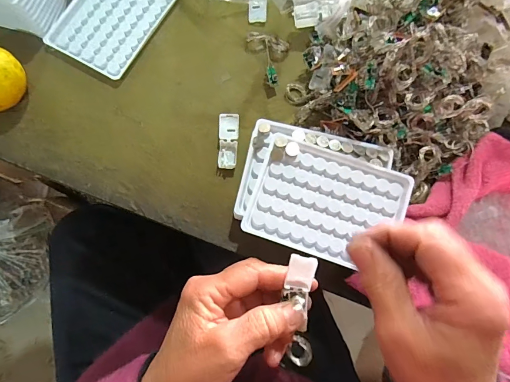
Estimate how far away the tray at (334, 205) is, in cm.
29.1
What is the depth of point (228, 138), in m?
0.329
